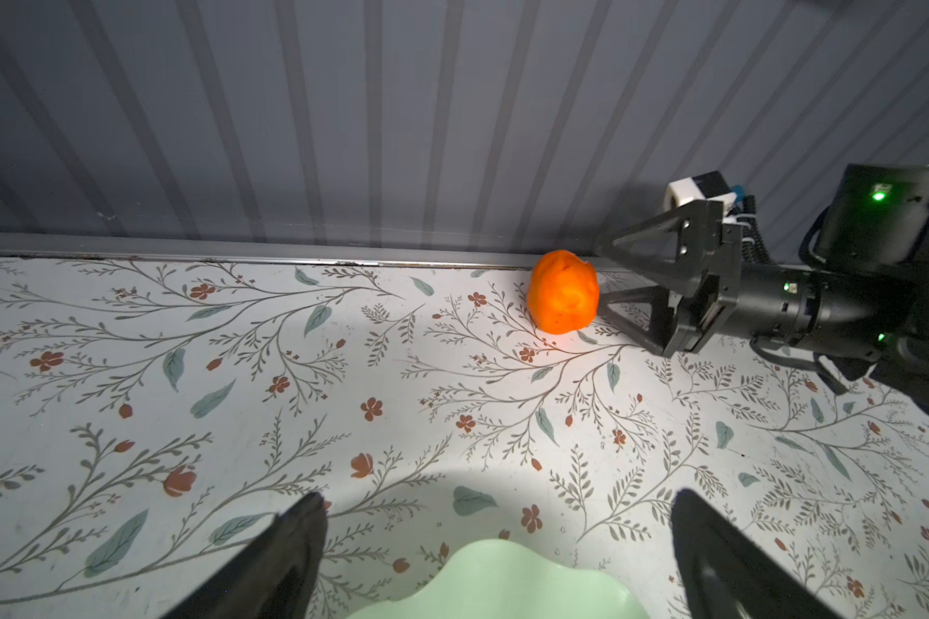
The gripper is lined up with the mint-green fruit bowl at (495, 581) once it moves 0.0 cm to the right and 10.9 cm down.
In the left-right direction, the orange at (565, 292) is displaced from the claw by 6.3 cm to the right.
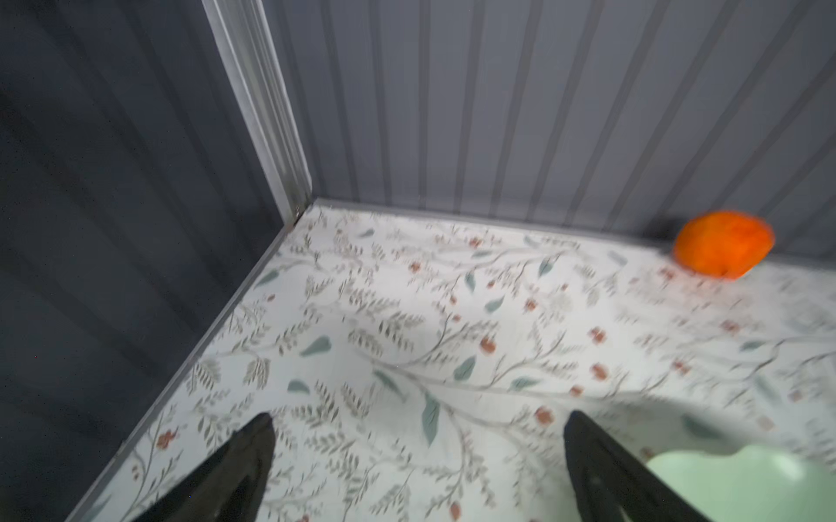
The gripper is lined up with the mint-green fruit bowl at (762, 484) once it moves 21.0 cm to the right and 10.5 cm down.
